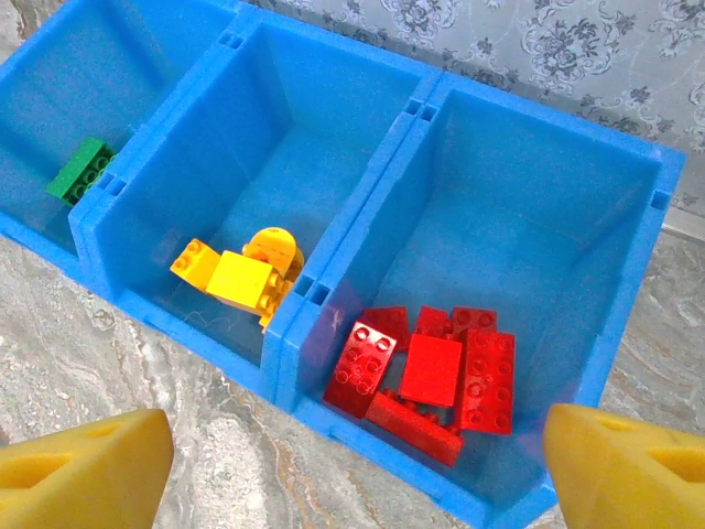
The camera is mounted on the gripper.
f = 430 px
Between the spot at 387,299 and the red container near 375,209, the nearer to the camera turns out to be the red container near 375,209.
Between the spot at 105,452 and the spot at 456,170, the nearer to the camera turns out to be the spot at 105,452.
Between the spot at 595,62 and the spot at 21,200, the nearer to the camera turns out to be the spot at 595,62.
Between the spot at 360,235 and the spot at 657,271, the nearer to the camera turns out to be the spot at 360,235.
